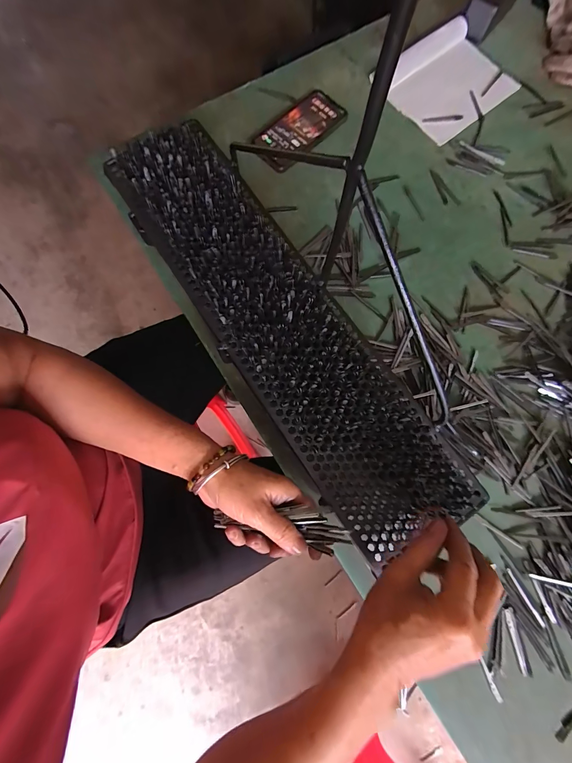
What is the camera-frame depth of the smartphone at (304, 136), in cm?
47.9
